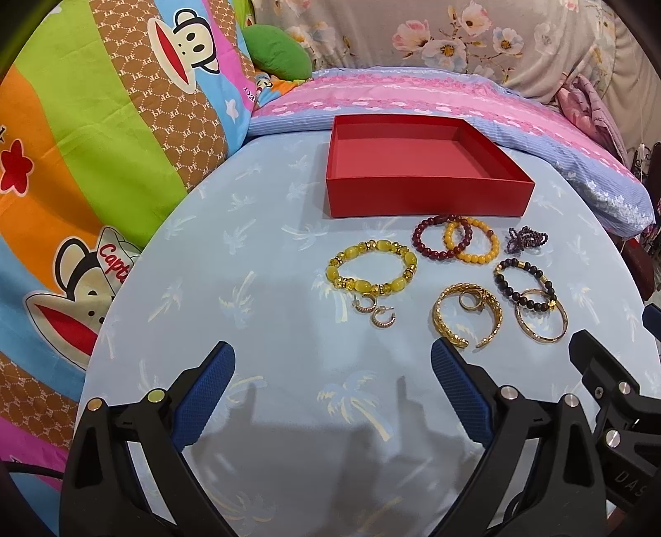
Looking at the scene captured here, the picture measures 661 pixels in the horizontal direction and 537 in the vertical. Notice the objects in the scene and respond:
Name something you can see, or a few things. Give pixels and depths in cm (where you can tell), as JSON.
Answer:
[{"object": "pale blue sheet", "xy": [256, 256], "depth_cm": 24.6}, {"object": "ring", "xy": [471, 300]}, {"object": "purple bead strand", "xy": [527, 240]}, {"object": "red box", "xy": [426, 203], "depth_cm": 24.6}, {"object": "gold cuff", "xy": [467, 320], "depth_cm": 17.6}, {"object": "thin gold bangle", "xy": [541, 320]}]

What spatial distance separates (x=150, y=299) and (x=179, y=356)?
0.086 metres

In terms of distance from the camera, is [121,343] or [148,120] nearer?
[121,343]

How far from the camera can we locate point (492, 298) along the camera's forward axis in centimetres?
17.8

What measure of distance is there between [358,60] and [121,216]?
119.0 cm

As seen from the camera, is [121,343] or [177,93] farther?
[177,93]

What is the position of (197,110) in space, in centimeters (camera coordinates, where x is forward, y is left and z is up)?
(32.7, 22.5, 26.7)

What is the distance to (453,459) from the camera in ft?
0.366

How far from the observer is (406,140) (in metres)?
0.399

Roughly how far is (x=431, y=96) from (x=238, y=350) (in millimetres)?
748

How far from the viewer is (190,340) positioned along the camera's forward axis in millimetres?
188

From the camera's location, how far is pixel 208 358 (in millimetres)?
92

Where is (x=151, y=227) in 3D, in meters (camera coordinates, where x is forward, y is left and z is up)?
(0.291, 0.253, 0.057)

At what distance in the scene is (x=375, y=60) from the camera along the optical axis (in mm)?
883

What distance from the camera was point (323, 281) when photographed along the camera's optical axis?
0.716 feet

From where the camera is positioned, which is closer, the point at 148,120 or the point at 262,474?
the point at 262,474

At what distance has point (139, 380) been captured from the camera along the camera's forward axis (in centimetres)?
16.1

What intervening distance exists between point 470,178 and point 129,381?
380mm
